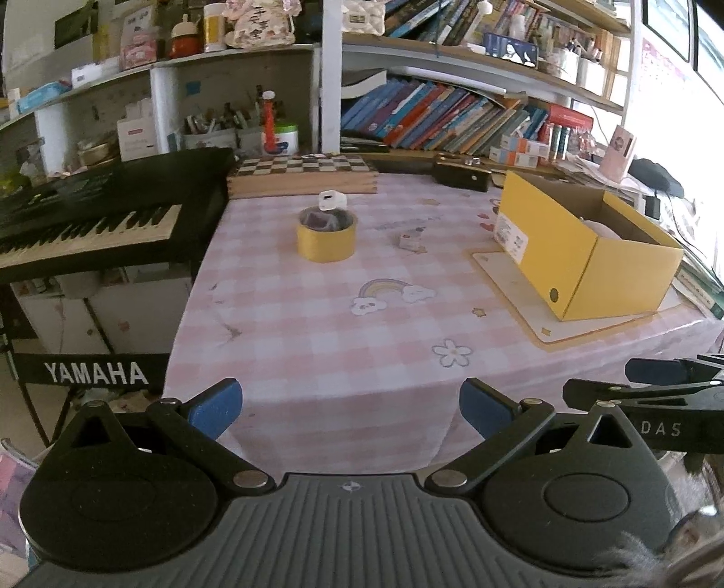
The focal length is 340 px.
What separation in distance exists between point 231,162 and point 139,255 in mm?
304

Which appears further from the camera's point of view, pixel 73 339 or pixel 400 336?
pixel 73 339

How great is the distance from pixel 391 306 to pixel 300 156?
47.2 centimetres

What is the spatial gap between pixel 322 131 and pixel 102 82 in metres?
0.59

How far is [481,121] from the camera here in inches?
30.86

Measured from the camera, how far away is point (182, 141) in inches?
29.81

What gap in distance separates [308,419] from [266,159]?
0.57m

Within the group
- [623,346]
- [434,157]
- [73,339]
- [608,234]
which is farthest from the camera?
[73,339]

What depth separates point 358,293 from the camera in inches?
15.05

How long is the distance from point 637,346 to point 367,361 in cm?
37.8

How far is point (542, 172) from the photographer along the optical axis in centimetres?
81.9

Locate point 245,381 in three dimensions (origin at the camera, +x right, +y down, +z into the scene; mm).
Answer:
(-90, 69, 278)

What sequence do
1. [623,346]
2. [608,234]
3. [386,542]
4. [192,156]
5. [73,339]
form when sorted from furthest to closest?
1. [73,339]
2. [192,156]
3. [608,234]
4. [623,346]
5. [386,542]

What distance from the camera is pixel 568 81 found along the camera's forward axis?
63.1 centimetres

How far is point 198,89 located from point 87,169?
0.40 meters

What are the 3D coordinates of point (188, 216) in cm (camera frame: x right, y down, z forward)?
(-26.1, -13.7, 49.5)

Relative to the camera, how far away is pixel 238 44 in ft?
1.69

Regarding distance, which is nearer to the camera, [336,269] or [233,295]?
[233,295]

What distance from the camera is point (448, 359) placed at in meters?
0.31

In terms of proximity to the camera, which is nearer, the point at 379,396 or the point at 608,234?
the point at 379,396

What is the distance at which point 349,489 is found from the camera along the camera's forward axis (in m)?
0.06

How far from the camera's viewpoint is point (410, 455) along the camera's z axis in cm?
35.8

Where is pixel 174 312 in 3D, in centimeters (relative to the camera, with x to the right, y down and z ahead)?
(-55.3, 3.7, 97.0)
